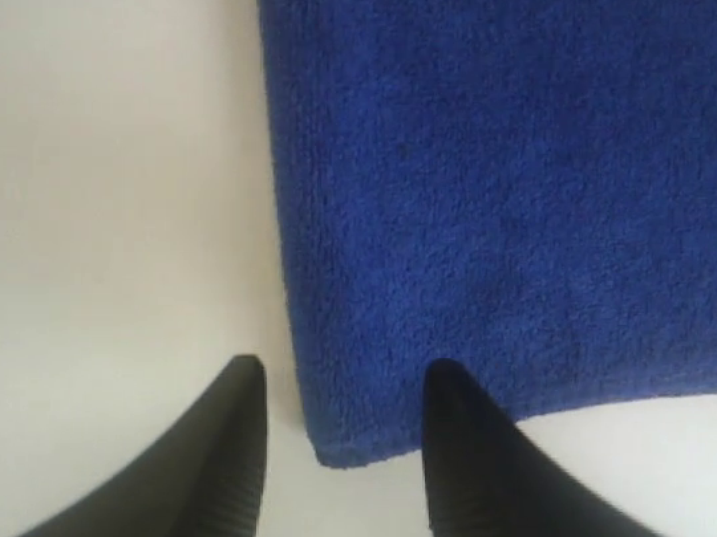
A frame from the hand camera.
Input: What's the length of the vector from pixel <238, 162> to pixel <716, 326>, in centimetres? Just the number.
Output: 12.1
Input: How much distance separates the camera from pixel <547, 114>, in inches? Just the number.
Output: 5.9
